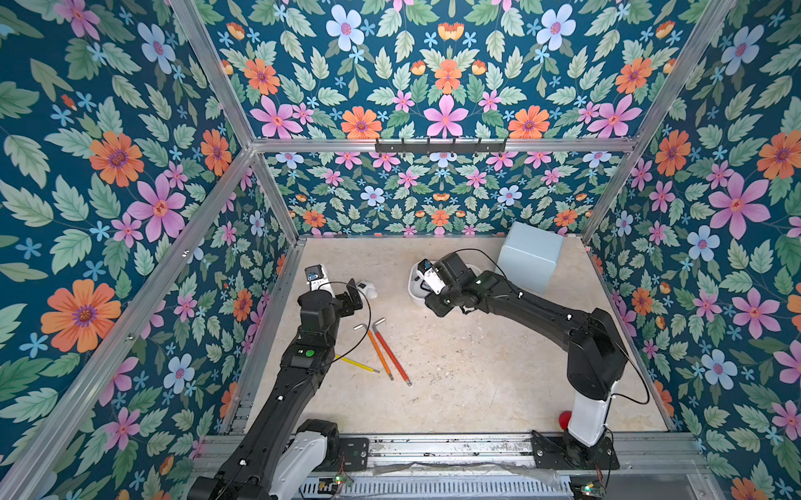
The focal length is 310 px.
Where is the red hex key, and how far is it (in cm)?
(375, 326), 97.7 cm
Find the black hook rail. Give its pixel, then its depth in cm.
(404, 148), 94.0 cm
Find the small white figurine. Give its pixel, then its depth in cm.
(369, 291), 101.8 cm
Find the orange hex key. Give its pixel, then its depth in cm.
(378, 349), 92.7 cm
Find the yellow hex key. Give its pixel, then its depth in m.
(358, 365), 0.898 m
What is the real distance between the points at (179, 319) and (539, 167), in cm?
111.2
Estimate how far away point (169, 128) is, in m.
0.678
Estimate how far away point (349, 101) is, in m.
0.859
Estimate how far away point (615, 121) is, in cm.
90.9
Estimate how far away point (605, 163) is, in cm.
102.0
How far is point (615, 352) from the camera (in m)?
0.505
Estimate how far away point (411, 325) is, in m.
0.986
